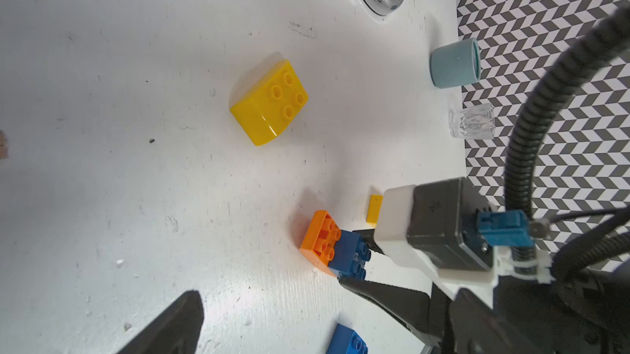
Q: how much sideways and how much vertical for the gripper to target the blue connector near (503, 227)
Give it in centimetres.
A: 8.2 cm right, then 0.6 cm up
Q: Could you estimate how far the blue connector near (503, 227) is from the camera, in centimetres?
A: about 11.4 cm
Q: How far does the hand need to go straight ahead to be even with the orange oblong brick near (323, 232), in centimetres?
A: about 10.6 cm
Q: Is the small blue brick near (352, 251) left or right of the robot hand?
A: right
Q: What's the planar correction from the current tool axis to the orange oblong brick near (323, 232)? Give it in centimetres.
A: 1.2 cm right, then 7.7 cm down
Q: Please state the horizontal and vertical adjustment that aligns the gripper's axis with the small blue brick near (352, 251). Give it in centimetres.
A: 3.5 cm right, then 8.7 cm down
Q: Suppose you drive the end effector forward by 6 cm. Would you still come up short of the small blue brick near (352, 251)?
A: yes
